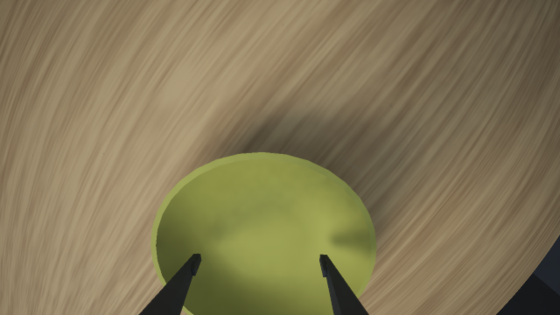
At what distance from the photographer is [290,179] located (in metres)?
0.143

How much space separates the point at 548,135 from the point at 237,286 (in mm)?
264

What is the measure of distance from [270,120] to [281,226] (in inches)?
2.36

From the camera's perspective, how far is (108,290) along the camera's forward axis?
0.173 metres

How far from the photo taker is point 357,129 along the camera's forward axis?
150 mm

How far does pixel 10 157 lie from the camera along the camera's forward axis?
0.147m

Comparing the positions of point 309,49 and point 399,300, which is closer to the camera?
point 309,49

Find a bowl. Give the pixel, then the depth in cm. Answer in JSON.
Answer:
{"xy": [262, 235], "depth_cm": 15.9}

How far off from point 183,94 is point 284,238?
0.099m

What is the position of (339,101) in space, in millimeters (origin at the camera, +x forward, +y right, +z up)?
(147, 32, 30)

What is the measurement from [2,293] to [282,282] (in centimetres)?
32.5

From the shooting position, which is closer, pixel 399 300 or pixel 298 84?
pixel 298 84

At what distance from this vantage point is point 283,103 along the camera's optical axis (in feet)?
0.480

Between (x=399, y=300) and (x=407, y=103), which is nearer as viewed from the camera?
(x=407, y=103)

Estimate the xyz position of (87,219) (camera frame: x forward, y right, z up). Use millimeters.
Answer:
(159, -131, -42)

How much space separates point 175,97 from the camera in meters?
0.143

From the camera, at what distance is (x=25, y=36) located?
12.7 centimetres

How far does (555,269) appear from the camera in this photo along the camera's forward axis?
1326 mm
